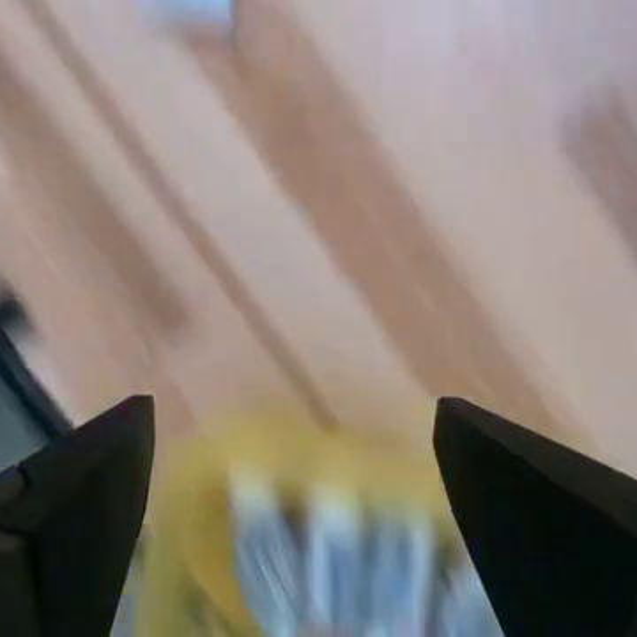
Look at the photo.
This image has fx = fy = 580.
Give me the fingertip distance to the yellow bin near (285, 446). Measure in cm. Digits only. 14.3
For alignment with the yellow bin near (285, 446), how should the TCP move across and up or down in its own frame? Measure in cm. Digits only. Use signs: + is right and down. (0.9, 8.2)
